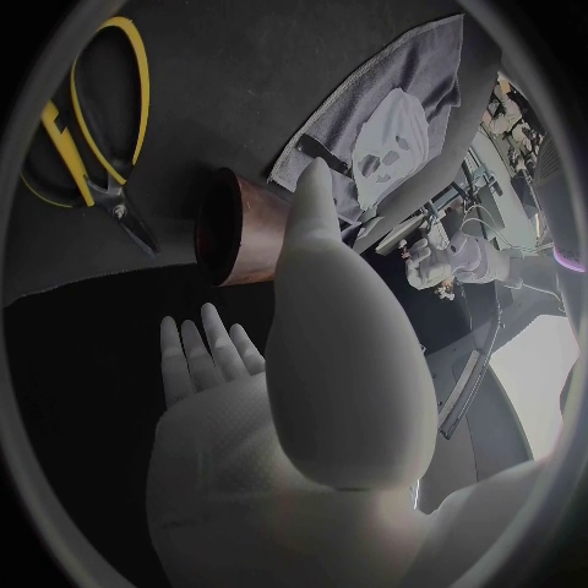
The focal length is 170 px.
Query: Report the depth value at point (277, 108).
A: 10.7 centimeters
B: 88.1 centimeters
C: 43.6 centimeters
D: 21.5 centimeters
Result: A: 10.7 centimeters
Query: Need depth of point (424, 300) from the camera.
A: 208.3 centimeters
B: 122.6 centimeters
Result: A: 208.3 centimeters
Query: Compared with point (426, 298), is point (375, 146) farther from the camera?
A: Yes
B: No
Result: B: No
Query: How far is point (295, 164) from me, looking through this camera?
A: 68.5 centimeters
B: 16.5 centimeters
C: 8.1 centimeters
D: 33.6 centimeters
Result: B: 16.5 centimeters
